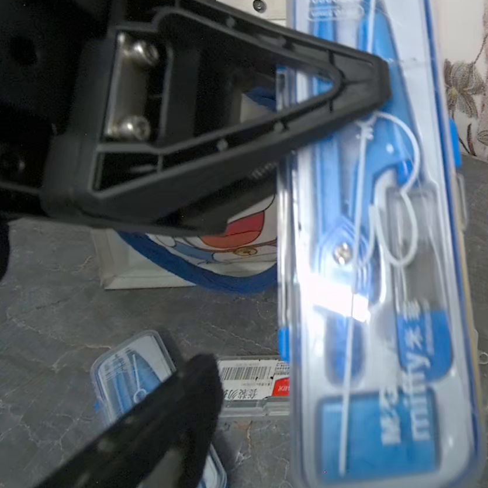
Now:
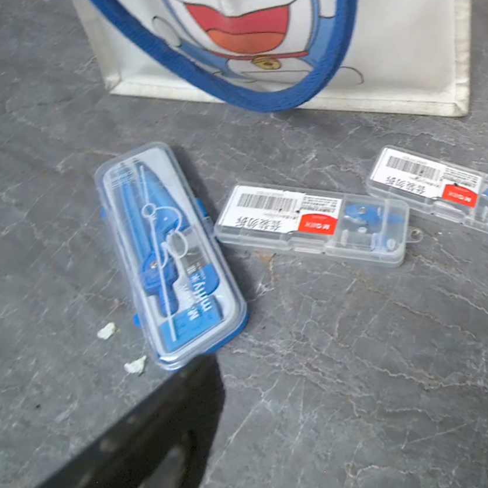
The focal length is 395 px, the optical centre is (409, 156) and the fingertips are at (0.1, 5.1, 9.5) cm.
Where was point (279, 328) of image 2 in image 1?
out of view
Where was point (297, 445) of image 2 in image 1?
out of view
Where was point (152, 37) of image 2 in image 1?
[156, 247]
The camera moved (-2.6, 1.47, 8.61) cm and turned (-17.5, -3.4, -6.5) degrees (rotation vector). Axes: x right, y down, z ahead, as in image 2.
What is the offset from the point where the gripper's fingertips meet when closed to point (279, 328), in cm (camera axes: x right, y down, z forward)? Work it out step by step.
In image 1: out of view, so can't triangulate
Estimated depth ≈ 24.0 cm
Right of the camera ≈ -8.0 cm
Down from the camera ≈ 9.8 cm
From the fingertips = (right, down, depth) − fingertips = (-8.0, 9.8, 24.0) − (0.1, 5.1, 9.5) = (-8.1, 4.7, 14.5) cm
Would closing now pinch that exact spot? no
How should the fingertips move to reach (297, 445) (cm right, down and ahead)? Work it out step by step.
In image 1: out of view, so can't triangulate
Estimated depth ≈ 20.4 cm
Right of the camera ≈ -5.8 cm
Down from the camera ≈ 14.0 cm
From the fingertips = (right, down, depth) − fingertips = (-5.8, 14.0, 20.4) − (0.1, 5.1, 9.5) = (-5.9, 8.9, 10.9) cm
Would closing now pinch that exact spot? no
